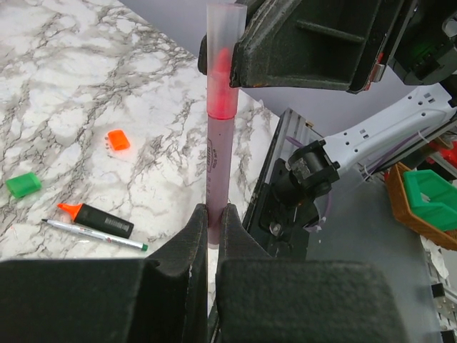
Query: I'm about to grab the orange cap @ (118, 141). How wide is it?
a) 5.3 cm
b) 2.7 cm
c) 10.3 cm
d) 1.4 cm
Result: b)
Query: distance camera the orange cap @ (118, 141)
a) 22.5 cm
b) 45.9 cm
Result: b)
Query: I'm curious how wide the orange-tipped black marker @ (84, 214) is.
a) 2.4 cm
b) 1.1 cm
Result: a)
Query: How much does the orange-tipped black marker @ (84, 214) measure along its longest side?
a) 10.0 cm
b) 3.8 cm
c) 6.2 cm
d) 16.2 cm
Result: a)
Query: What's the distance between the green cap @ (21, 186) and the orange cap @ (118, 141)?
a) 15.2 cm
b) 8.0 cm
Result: a)
